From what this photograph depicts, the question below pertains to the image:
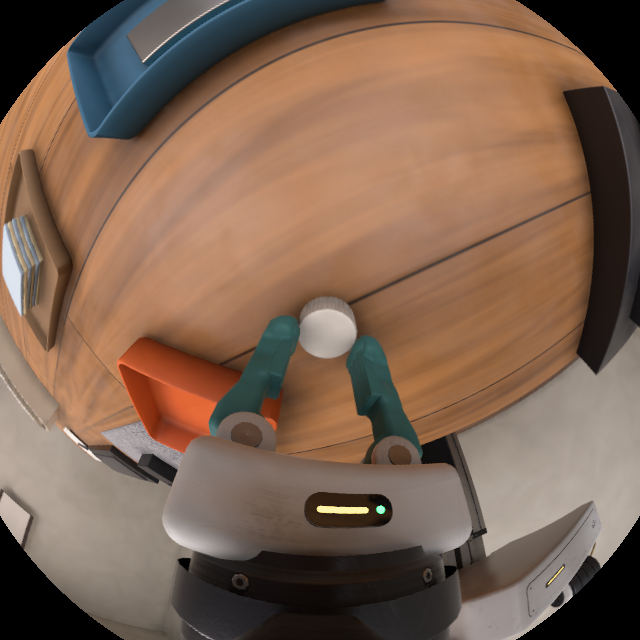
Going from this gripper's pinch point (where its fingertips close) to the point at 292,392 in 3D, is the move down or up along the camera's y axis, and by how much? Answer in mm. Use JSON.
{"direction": "down", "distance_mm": 43}

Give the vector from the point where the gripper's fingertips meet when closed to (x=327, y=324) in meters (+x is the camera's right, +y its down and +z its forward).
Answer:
(0.002, -0.011, -0.007)

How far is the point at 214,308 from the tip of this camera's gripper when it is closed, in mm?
72

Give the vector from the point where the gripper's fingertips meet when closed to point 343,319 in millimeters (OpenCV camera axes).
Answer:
(10, -13, -9)

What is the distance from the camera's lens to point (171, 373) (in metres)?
0.13

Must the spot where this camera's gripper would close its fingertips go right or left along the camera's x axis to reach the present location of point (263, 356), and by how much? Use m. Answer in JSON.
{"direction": "left", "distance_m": 0.026}

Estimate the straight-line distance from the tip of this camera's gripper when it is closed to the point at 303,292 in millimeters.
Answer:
30

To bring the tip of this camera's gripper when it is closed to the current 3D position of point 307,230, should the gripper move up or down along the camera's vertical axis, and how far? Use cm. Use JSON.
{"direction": "up", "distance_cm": 5.8}

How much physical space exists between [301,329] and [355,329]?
0.03 meters

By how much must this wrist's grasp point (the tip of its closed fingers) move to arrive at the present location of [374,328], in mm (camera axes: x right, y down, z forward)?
(31, -8, 13)

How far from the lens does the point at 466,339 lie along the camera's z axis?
13.8cm

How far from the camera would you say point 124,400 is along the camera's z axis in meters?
0.20

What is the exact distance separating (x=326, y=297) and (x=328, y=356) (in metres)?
0.03

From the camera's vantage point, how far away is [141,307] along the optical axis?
0.13 m

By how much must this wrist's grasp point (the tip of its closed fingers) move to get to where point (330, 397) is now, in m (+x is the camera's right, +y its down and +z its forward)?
(0.006, 0.047, 0.046)

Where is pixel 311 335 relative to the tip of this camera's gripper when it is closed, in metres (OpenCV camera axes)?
(-0.007, -0.005, -0.003)

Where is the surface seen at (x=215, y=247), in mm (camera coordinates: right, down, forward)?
(-57, -40, 111)

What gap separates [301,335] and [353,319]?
2.9 cm

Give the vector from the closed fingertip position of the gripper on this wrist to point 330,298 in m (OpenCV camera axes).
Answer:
(0.003, -0.025, 0.000)

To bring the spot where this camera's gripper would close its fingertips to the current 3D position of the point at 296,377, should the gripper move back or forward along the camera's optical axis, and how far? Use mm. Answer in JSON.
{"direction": "forward", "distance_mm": 36}
